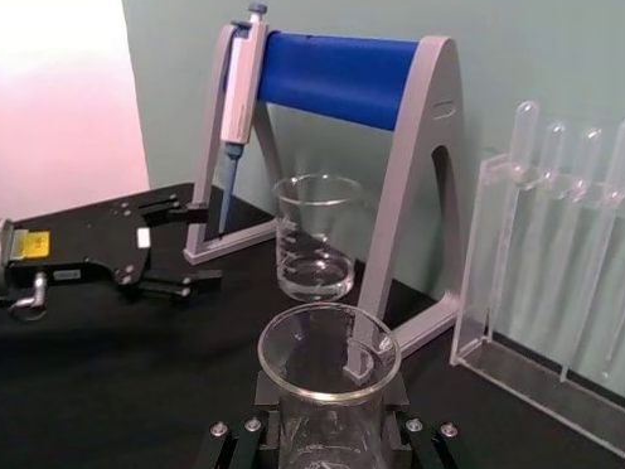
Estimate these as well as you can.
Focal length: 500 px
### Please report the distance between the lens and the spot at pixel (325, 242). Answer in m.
0.505

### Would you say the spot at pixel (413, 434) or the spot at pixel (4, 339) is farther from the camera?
spot at pixel (4, 339)

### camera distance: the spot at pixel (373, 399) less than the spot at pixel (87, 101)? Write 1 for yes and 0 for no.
1

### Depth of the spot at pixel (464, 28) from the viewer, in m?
0.424

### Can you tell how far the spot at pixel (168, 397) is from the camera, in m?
0.399

